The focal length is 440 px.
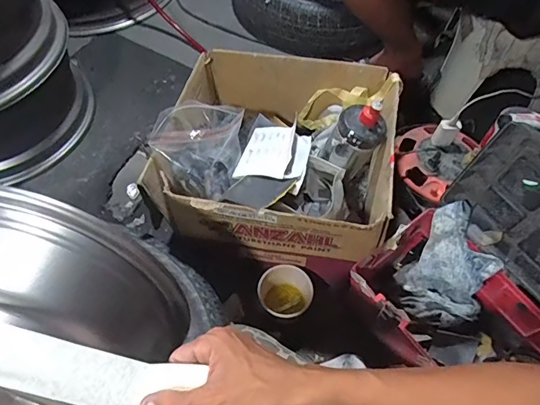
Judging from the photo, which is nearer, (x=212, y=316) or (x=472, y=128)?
(x=212, y=316)

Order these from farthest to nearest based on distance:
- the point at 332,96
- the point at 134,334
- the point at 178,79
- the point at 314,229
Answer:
1. the point at 178,79
2. the point at 332,96
3. the point at 314,229
4. the point at 134,334

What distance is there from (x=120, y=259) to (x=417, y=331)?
53.2 cm

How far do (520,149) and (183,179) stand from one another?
19.77 inches

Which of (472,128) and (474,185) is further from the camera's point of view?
(472,128)

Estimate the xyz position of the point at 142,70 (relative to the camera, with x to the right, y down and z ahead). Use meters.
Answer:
(-0.326, -0.338, 1.122)

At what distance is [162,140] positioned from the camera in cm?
68.3

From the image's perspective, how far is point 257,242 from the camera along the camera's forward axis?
750 mm

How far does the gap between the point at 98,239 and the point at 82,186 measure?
513mm

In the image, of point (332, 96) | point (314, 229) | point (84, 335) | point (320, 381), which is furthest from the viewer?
point (332, 96)

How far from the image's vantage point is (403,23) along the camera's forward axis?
2.861ft

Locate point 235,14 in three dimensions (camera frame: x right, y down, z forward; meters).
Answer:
(-0.093, -0.508, 1.187)

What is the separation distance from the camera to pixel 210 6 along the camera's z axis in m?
1.201

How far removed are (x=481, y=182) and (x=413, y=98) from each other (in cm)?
47.0

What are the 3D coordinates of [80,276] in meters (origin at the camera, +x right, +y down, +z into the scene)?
(-0.198, 0.077, 0.459)

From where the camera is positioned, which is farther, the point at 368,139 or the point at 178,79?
the point at 178,79

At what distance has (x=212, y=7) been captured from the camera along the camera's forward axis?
119.9cm

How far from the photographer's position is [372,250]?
2.327 feet

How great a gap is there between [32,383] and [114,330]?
0.406ft

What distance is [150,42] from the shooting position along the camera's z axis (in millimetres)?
1172

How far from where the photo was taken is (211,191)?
0.721 m

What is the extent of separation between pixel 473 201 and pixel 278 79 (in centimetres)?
41.0

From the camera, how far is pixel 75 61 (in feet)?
3.664
